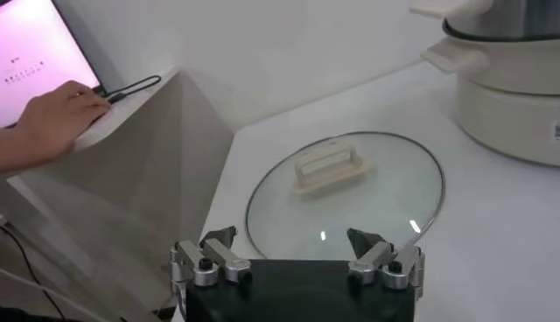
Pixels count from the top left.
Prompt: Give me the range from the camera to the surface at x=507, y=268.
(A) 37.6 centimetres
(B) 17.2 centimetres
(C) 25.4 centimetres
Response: C

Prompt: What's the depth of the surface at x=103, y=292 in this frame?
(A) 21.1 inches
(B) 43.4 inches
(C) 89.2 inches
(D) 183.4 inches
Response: B

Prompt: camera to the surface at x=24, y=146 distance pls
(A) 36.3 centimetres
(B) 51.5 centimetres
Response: A

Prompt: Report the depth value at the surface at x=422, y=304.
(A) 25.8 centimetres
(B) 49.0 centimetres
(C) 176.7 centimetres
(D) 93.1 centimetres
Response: A

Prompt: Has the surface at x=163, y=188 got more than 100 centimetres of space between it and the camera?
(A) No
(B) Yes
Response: A

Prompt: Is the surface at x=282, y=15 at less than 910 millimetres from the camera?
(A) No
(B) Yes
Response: B

